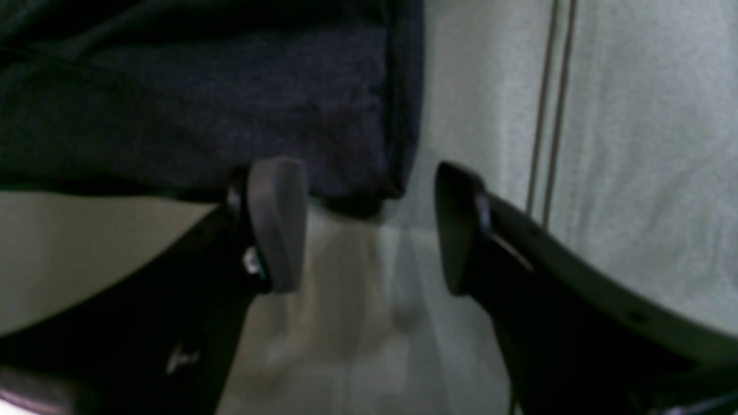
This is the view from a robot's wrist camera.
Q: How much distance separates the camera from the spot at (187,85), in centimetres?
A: 15.0
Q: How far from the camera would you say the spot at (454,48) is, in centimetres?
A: 14.8
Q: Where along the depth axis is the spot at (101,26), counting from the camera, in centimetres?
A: 15.2
